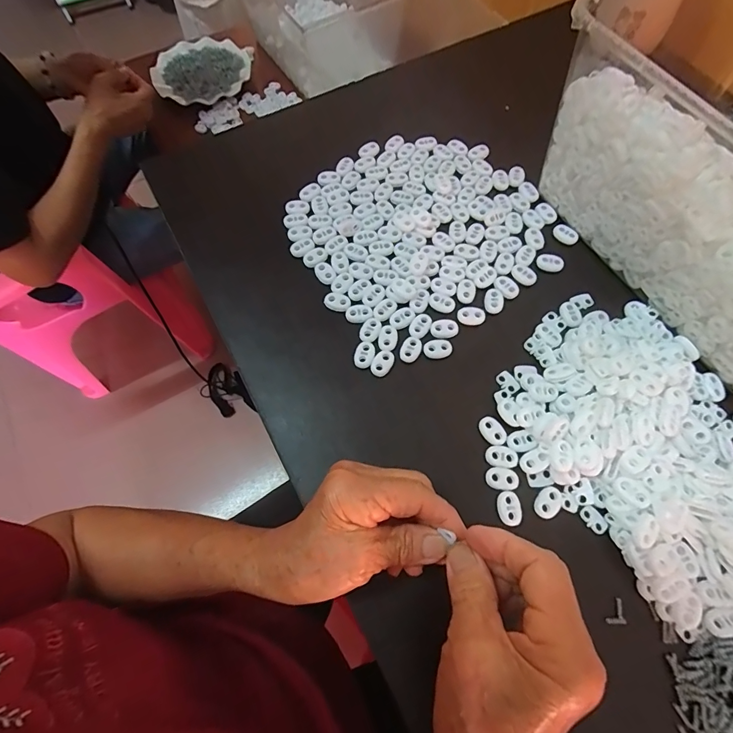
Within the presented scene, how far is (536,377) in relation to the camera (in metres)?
0.305

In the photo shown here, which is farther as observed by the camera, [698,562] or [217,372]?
[217,372]

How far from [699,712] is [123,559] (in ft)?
1.213

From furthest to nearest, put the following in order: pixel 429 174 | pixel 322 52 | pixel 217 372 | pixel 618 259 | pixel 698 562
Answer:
pixel 217 372 → pixel 322 52 → pixel 429 174 → pixel 618 259 → pixel 698 562

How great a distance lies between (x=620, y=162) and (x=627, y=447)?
206mm

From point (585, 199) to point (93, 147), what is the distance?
690 millimetres

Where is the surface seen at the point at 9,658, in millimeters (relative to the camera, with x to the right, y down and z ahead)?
(-174, 142, 194)

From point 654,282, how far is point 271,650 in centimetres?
42.1

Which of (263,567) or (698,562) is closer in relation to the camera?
(263,567)

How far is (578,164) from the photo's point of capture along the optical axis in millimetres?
320

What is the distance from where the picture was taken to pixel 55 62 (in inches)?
27.63

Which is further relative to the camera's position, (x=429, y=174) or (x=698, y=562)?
(x=429, y=174)

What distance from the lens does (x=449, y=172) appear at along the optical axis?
0.390 meters

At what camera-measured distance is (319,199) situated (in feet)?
1.244

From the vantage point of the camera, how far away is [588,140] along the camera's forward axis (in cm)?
30.5

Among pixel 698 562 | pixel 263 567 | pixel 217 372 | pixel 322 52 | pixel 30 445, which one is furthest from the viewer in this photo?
pixel 30 445

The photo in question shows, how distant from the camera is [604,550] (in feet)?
0.880

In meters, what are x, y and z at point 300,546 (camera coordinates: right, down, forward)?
(-0.036, 0.097, 0.216)

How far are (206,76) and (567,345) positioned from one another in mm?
869

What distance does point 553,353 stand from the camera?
0.316 metres

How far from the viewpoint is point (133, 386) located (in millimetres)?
1202

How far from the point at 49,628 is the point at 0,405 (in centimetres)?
169.5

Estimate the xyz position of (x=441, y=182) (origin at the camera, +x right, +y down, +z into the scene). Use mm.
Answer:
(72, -177, 382)
